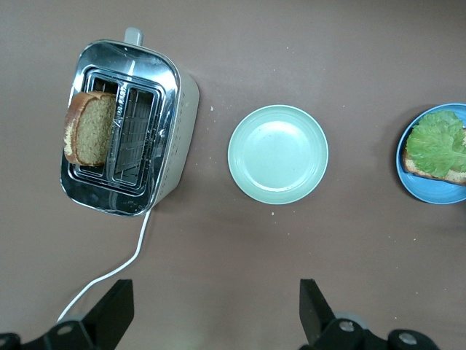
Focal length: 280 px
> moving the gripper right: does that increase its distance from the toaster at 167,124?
yes
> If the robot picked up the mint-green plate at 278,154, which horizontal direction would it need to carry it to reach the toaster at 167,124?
left
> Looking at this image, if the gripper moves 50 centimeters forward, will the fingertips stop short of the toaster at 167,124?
no
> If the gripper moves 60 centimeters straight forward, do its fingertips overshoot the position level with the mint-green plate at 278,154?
yes
